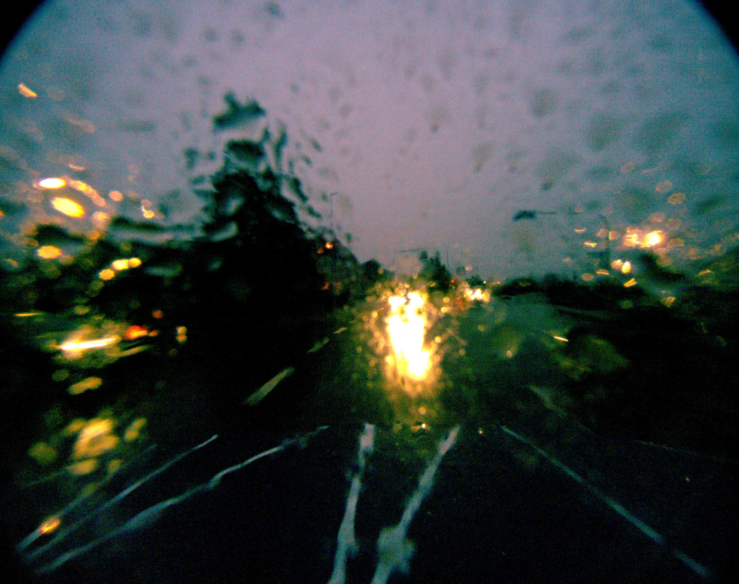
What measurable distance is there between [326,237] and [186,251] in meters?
20.6

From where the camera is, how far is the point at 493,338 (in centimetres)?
849

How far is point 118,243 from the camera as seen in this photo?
1295 inches

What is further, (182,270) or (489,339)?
(182,270)

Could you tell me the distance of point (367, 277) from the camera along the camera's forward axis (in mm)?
67737

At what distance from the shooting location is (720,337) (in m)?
2.34

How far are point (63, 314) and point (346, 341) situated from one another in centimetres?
2976

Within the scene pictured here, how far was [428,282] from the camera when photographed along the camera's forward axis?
4100 cm

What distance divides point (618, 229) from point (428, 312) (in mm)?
11565

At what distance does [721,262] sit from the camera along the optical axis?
34275 millimetres

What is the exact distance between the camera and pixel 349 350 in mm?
7551

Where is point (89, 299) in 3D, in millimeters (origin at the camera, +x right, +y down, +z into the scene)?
(-28679, 459, 26480)

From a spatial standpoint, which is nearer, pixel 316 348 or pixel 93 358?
pixel 93 358

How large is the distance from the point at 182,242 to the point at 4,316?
21058mm

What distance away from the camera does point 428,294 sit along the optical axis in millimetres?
41037

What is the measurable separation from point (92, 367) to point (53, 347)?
2.18 ft

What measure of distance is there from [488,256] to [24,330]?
25.2 metres

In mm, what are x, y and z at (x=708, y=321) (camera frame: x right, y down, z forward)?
(3228, 255, 2479)

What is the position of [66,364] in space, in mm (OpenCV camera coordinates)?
(-5200, 1182, 4437)

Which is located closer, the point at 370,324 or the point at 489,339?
the point at 489,339

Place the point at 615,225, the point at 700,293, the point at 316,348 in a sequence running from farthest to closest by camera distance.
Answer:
the point at 615,225 → the point at 700,293 → the point at 316,348

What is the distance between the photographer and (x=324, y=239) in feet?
136

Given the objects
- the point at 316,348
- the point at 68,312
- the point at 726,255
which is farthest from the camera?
the point at 726,255
